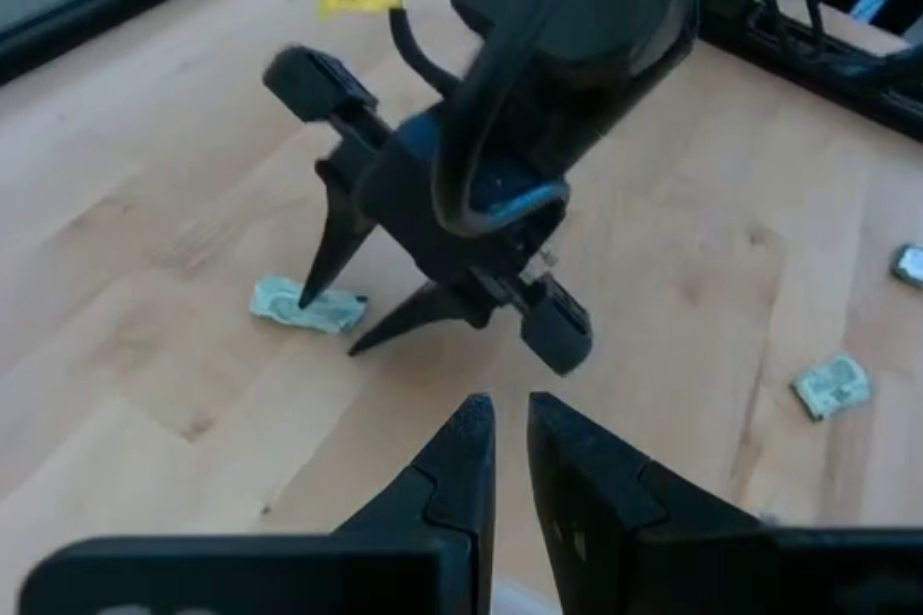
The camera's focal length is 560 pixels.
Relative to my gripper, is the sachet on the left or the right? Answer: left
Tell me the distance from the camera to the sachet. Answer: 296 mm
